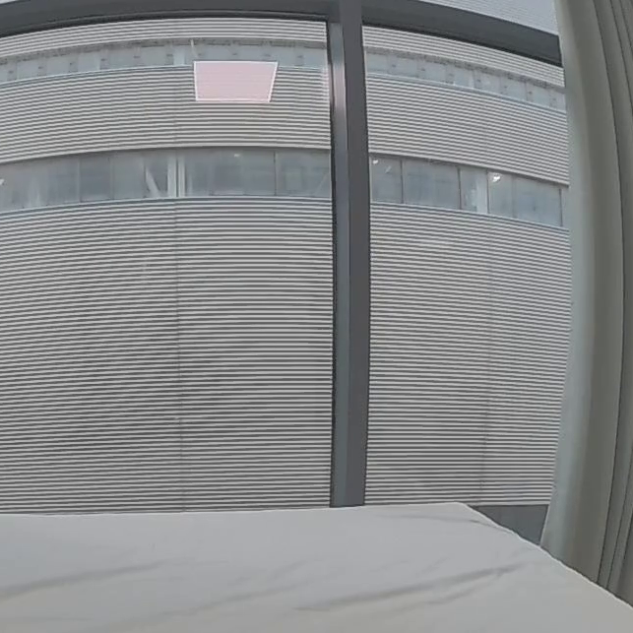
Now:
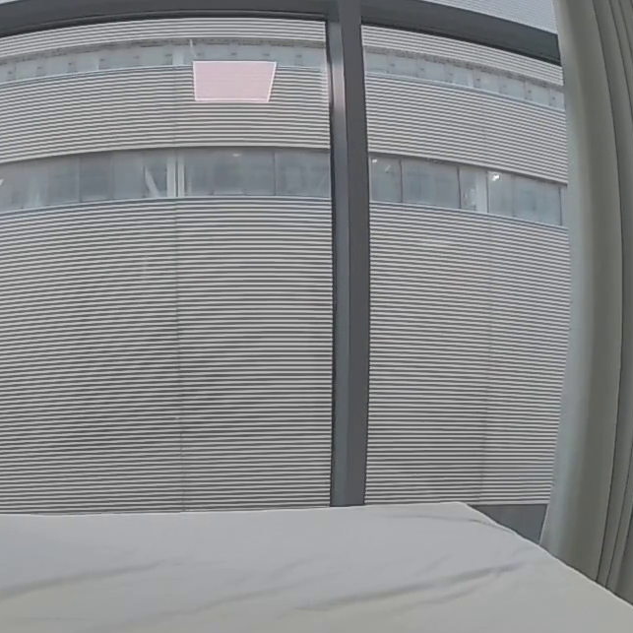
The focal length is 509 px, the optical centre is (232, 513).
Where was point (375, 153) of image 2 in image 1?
[376, 153]
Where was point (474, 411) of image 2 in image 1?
[474, 411]
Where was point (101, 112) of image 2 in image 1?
[102, 112]
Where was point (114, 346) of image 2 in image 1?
[114, 346]
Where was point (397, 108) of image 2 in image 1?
[396, 107]
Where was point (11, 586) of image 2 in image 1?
[10, 586]
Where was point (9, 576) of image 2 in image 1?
[9, 576]
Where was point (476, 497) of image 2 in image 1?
[477, 497]
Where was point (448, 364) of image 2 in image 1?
[448, 365]
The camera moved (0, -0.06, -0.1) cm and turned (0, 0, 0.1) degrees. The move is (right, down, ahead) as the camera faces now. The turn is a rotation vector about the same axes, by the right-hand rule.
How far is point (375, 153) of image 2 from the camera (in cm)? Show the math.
Match in image 1: (376, 153)
Lens distortion: too large to triangulate
Depth by eye ≈ 129.2 cm
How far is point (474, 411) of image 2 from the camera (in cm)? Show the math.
Match in image 1: (474, 411)
Lens distortion: too large to triangulate
Depth by eye ≈ 148.3 cm
